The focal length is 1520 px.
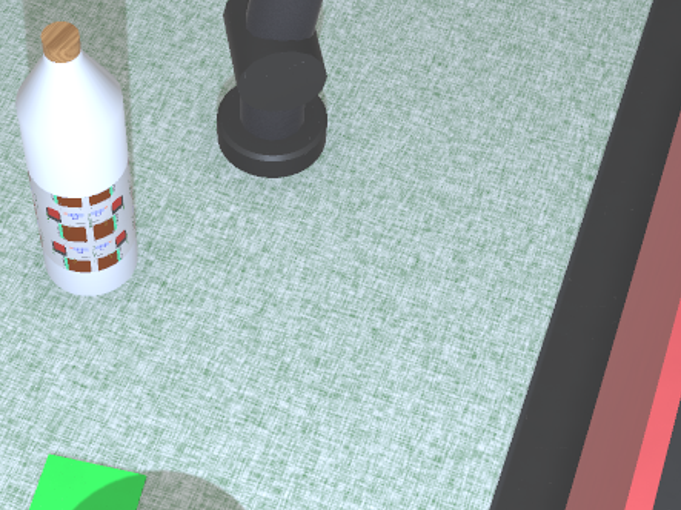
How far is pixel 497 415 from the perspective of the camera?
136.4 cm

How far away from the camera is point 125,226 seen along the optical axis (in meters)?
1.36

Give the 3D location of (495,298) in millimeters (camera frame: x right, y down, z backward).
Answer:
(146, 41, -1434)

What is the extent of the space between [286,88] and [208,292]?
0.20 metres

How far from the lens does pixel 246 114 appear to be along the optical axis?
1.47m

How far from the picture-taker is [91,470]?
130.7 cm

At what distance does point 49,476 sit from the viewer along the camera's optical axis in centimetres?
130.2

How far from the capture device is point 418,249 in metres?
1.46

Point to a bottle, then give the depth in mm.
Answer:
[77,166], 1247 mm

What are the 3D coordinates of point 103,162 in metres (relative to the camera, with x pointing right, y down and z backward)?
(-0.198, -0.078, -1.258)

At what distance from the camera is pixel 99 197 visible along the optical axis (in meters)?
1.29

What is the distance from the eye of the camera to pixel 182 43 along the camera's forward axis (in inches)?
62.67

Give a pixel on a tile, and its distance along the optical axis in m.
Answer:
(79,507), 1.287 m
